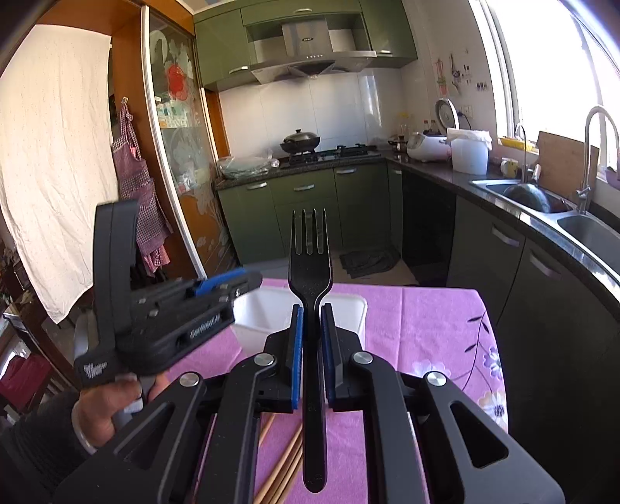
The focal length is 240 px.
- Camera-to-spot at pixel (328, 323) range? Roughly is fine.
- 0.1 m
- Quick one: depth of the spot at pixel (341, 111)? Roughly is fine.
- 1.9 m
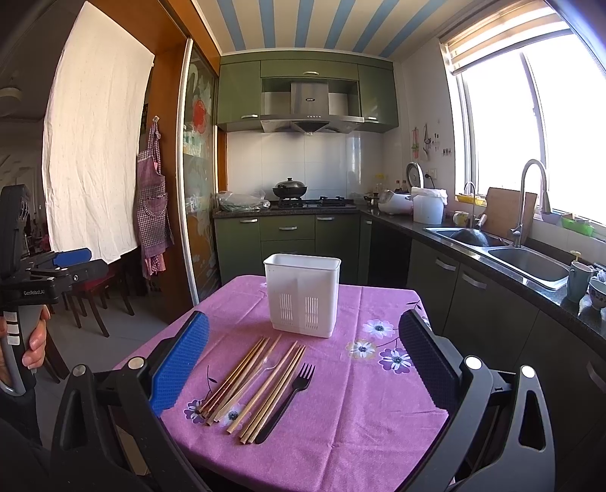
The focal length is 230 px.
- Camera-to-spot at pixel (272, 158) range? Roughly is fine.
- 2.3 m
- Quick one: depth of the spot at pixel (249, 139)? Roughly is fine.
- 2.2 m
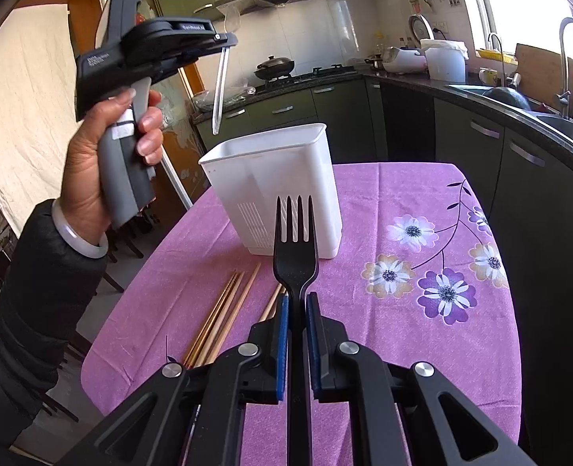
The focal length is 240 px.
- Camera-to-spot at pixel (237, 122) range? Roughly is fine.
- 1.6 m
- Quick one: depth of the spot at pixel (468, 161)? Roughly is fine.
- 0.6 m
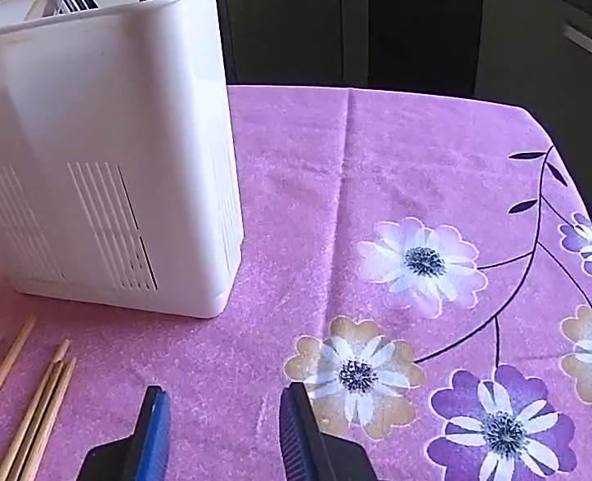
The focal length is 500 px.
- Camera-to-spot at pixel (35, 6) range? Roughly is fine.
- 0.2 m
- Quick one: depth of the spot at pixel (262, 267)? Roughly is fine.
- 0.3 m
